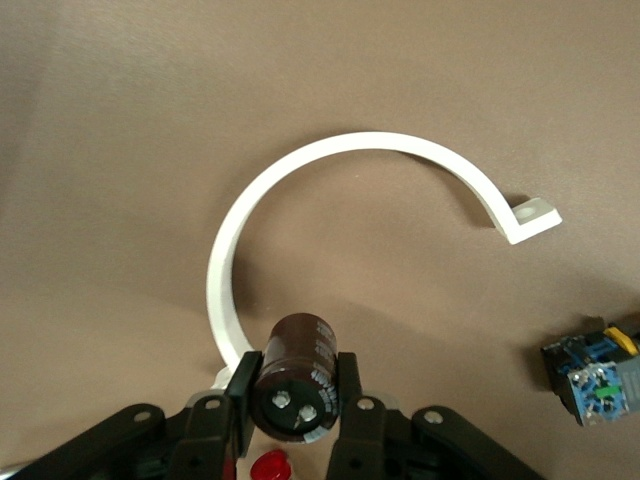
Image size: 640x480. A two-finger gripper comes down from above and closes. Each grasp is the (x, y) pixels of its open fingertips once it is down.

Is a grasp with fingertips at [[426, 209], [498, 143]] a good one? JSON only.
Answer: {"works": true}

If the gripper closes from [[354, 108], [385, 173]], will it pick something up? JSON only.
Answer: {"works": true}

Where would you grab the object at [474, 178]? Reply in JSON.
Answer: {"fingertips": [[300, 121], [330, 180]]}

